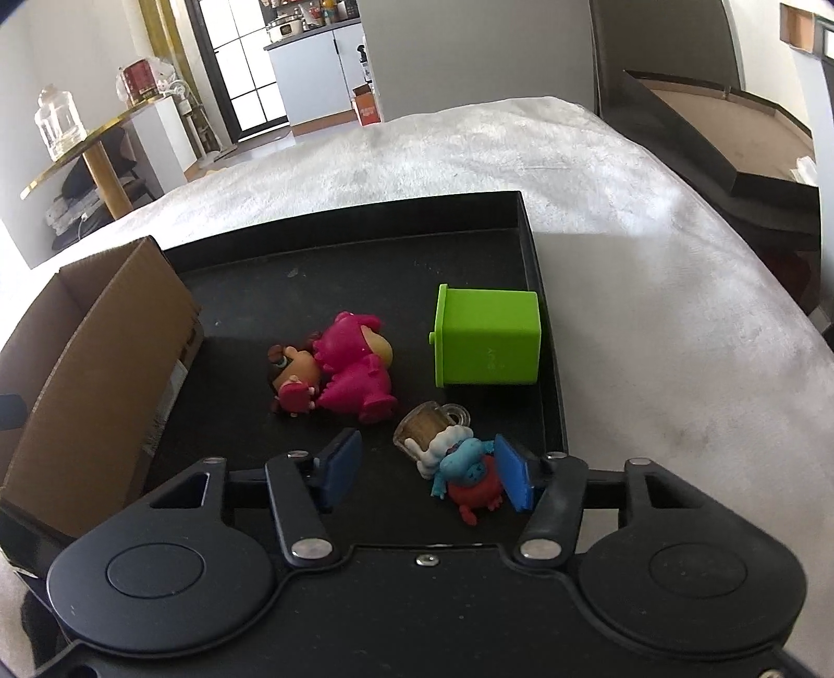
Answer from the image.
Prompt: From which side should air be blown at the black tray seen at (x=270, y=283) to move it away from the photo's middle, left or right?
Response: Right

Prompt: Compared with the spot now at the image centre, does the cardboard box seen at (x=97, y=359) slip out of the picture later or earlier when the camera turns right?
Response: Earlier

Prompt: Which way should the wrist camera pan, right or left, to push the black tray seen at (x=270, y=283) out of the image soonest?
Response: Right

